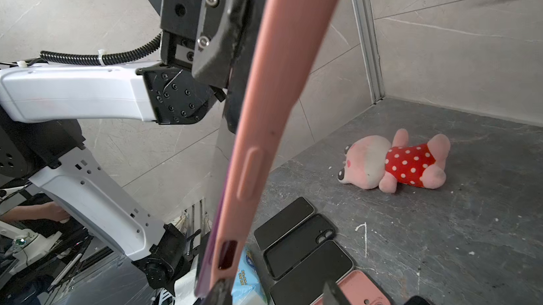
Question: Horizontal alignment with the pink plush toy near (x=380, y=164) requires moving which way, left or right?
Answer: right

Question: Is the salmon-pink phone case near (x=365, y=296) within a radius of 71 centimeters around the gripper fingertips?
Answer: yes

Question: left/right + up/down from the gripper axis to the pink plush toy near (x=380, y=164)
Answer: right 0.202 meters, down 0.110 meters

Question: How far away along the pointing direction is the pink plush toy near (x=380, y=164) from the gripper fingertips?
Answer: about 0.334 meters

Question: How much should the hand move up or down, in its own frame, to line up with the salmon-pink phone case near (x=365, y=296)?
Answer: down 0.224 meters

